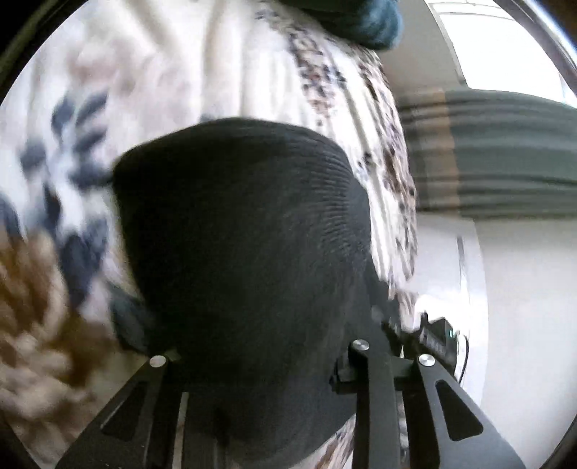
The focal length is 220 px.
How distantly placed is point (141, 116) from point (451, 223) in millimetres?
1644

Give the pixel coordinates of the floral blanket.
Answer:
[151,71]

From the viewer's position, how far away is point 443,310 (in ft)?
2.87

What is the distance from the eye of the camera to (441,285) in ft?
3.17

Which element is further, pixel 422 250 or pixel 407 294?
pixel 422 250

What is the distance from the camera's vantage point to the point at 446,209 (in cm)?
128.7

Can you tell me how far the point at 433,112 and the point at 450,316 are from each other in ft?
3.71

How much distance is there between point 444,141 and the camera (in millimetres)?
1010

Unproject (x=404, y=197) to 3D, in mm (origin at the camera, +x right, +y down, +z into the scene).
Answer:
(467, -194, 798)

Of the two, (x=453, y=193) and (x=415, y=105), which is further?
(x=453, y=193)

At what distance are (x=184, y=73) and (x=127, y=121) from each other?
53 mm

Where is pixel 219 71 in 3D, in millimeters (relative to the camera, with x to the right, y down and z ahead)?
(-52, -127, 120)

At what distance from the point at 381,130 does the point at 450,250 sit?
0.97m

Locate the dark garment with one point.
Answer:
(245, 253)

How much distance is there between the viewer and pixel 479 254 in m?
0.98

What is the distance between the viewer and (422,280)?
1.03 m

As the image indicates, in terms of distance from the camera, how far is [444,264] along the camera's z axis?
1.04 m

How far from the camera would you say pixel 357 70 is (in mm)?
421

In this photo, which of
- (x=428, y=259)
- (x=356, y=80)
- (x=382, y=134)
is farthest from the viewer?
(x=428, y=259)
